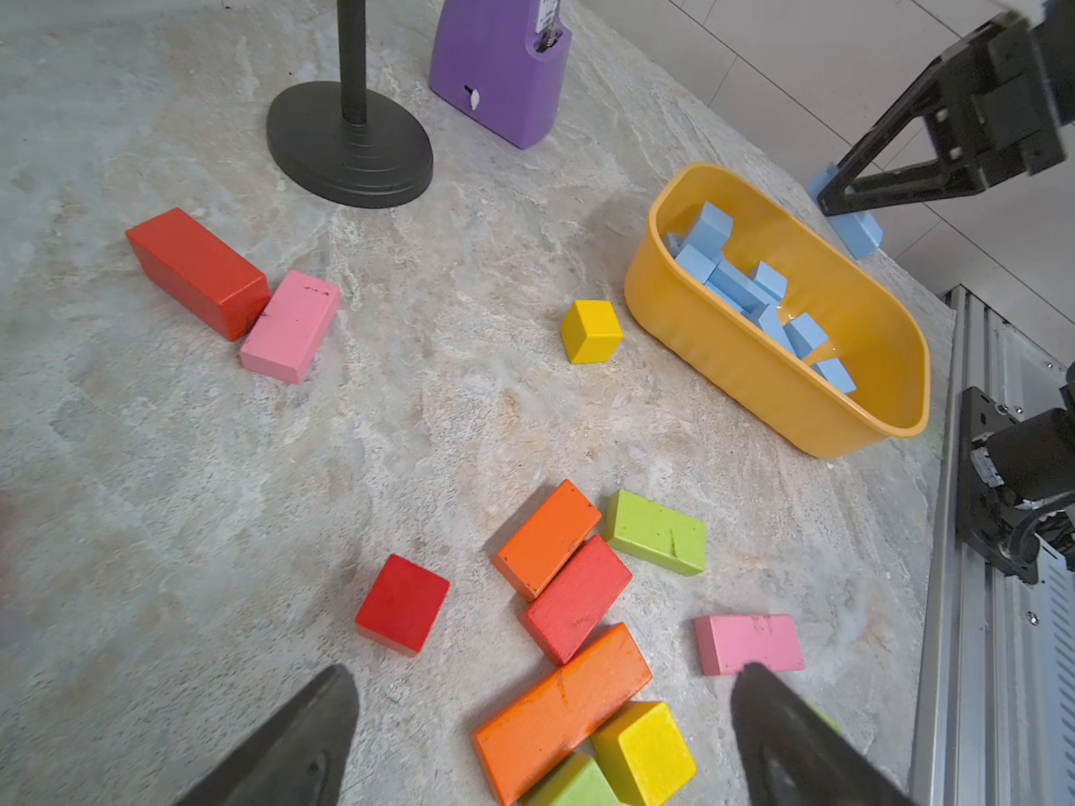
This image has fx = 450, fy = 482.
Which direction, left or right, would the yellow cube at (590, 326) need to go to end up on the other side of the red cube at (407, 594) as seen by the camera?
left
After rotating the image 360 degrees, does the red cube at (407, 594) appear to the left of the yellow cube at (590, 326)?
yes
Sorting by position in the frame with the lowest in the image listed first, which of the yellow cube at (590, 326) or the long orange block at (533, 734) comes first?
the long orange block
